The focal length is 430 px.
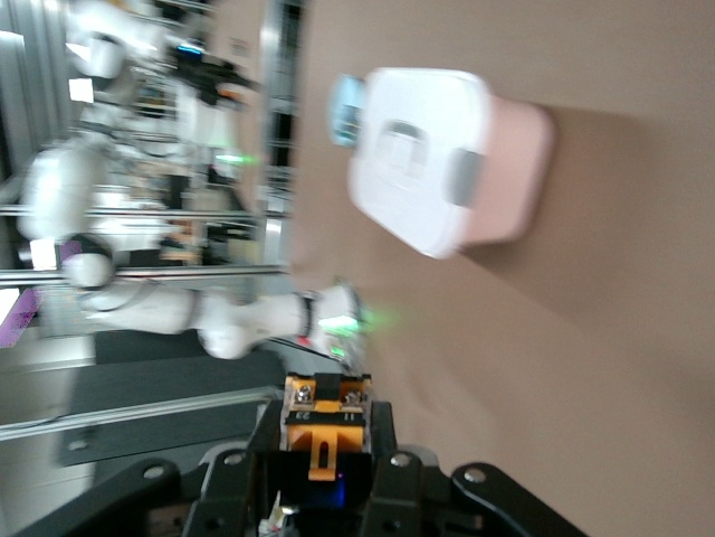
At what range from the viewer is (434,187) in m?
0.581

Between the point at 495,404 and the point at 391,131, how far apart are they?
46.7cm

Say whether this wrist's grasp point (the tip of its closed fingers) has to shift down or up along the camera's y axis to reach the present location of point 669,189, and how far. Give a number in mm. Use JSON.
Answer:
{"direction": "up", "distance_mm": 145}

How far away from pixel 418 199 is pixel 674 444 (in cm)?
41.2

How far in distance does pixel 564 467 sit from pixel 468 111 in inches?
19.07

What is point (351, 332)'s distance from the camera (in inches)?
46.03

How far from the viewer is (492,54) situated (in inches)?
27.02

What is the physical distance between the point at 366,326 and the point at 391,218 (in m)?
0.498

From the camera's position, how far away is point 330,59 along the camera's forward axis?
4.291 ft

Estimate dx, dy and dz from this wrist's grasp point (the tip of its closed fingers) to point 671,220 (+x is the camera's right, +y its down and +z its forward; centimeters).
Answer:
(34.0, -11.2, 28.8)

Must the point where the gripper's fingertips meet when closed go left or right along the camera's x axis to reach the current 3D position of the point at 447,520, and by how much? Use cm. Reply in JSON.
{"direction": "right", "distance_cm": 3.2}

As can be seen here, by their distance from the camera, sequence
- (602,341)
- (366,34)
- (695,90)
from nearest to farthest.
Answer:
(695,90)
(602,341)
(366,34)

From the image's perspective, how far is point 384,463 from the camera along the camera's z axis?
11.6 centimetres

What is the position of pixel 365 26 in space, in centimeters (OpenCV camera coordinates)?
(1.4, -61.5, 108.4)

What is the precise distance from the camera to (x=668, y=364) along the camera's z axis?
459mm

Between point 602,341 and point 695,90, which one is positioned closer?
point 695,90

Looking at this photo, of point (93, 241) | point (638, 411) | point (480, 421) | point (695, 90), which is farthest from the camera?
point (93, 241)

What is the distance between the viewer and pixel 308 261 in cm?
153.6

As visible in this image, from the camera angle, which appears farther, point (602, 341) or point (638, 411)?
point (602, 341)

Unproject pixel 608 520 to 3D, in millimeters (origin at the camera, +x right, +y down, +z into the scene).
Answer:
(304, 307, 526)

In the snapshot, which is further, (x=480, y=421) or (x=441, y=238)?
(x=480, y=421)

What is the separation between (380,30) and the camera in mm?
1019

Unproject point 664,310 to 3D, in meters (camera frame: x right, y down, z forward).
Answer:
(0.327, 0.043, 0.461)

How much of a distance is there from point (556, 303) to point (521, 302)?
6.5 centimetres

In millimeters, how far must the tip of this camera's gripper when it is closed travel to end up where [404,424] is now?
856

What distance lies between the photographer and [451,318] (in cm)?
80.1

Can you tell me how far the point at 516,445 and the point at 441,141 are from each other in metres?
0.467
